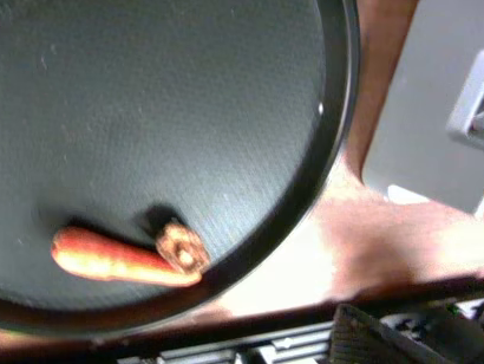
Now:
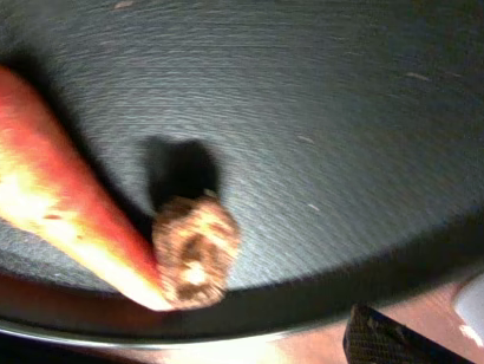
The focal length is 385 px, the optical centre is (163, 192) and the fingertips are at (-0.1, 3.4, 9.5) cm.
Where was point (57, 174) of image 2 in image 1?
[104, 250]
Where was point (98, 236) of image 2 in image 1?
[135, 264]
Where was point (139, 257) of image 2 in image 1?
[159, 263]
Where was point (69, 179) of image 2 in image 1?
[109, 249]
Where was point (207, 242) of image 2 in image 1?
[181, 240]
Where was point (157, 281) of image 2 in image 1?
[174, 269]
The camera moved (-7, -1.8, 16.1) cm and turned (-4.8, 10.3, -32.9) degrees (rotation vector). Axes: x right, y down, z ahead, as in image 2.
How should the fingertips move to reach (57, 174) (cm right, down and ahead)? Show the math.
Match in image 1: (104, 250)
Lens distortion: small
Without the rotation = (104, 250) rotated by (4.8, -10.3, 32.9) degrees = (20, 158)
Shift in x = 20 − 57 = -37 px
Pixels from centre = 20 − 163 = -143 px
Depth = (focal length × move right − pixels from centre × move ahead) / shift = (385 × (-7) − (-143) × 16.1) / (-37) = (-2695 − (-2302.3)) / (-37) = -392.7 / (-37) = 10.6 cm
Right of the camera = (x − centre x) × depth / focal length = (57 − 163) × 10.6 / 385 = -2.9 cm
Down from the camera = (y − centre y) × depth / focal length = (174 − 192) × 10.6 / 385 = -0.5 cm
Offset = (right, down, depth) − fingertips = (-2.9, -0.5, 10.6) − (-0.1, 3.4, 9.5) = (-2.8, -3.9, 1.1) cm
If I closed now, would that point be between the fingertips? no
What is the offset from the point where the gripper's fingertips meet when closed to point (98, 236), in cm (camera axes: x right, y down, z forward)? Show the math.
Match in image 1: (135, 264)
Lens distortion: small
Without the rotation = (135, 264) rotated by (4.8, -10.3, 32.9) degrees = (41, 188)
Shift in x = 41 − 98 = -57 px
Pixels from centre = 41 − 163 = -122 px
Depth = (focal length × move right − pixels from centre × move ahead) / shift = (385 × (-7) − (-122) × 16.1) / (-57) = (-2695 − (-1964.2)) / (-57) = -730.8 / (-57) = 12.8 cm
Right of the camera = (x − centre x) × depth / focal length = (98 − 163) × 12.8 / 385 = -2.2 cm
Down from the camera = (y − centre y) × depth / focal length = (236 − 192) × 12.8 / 385 = 1.5 cm
Offset = (right, down, depth) − fingertips = (-2.2, 1.5, 12.8) − (-0.1, 3.4, 9.5) = (-2.1, -1.9, 3.3) cm
If I closed now, would that point be between the fingertips? no
